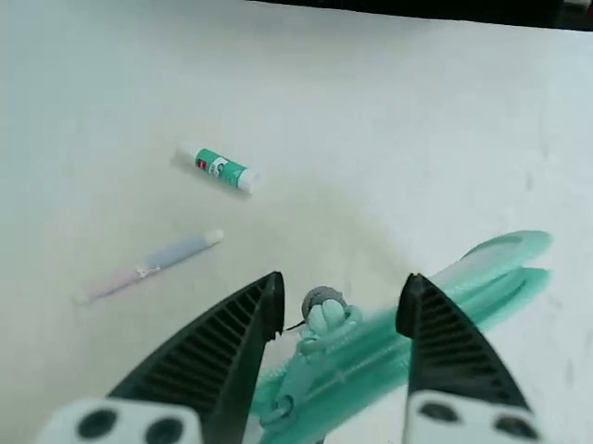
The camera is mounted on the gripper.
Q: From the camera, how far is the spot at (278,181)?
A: 37.0 cm
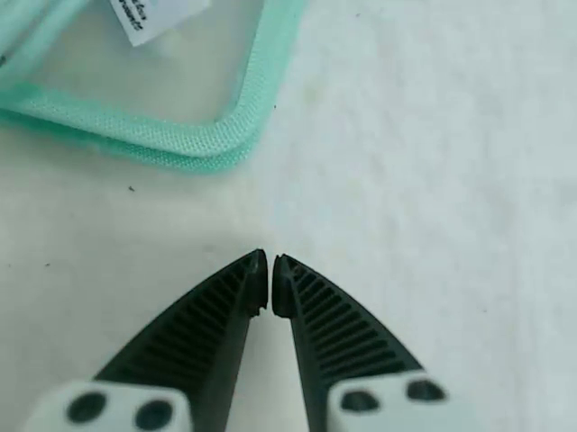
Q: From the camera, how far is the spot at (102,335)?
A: 16.2 cm
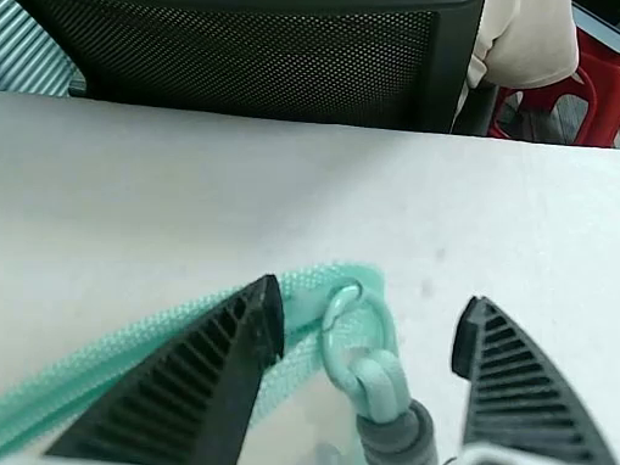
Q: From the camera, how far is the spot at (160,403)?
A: 9.6 cm
